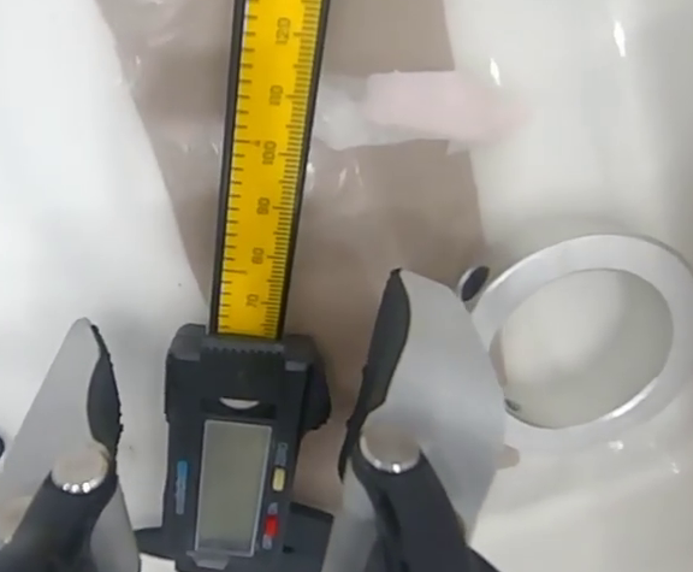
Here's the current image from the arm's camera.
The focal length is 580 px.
Estimate the distance that separates the digital caliper at pixel (294, 23) and pixel (627, 293). Answer in m. A rough figure will do. Number only. 0.09
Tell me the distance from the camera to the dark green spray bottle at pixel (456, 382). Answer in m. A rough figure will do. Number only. dark green spray bottle not found
